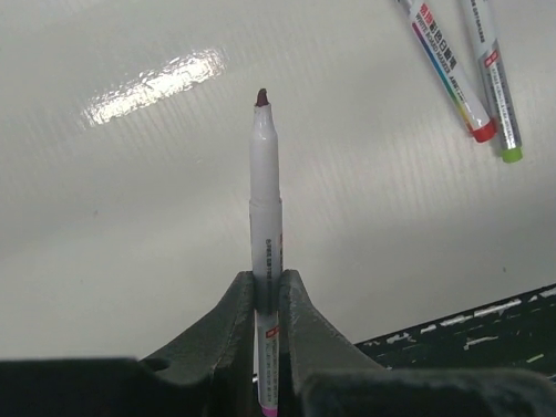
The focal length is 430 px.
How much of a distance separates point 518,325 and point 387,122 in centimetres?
14.1

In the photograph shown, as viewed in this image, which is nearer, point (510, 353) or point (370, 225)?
point (370, 225)

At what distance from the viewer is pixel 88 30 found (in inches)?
7.67

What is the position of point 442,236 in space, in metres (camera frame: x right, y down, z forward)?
(0.086, 0.014, 0.221)

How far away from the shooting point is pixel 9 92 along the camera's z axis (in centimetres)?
20.7

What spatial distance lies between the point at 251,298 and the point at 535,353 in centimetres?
21.1

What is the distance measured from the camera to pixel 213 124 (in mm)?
207

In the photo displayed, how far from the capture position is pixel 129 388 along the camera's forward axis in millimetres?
34

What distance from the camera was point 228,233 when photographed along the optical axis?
0.227 metres

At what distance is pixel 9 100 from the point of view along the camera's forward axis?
0.208m

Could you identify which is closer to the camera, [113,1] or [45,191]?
[113,1]

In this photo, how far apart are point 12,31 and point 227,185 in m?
0.119

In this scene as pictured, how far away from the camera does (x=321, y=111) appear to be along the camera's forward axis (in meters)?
0.202

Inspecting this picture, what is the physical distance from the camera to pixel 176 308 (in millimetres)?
247

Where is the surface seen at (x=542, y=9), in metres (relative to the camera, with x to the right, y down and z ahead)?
(0.115, -0.087, 0.181)

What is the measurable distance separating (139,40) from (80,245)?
112 millimetres

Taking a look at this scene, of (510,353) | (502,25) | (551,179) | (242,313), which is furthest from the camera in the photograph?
(510,353)
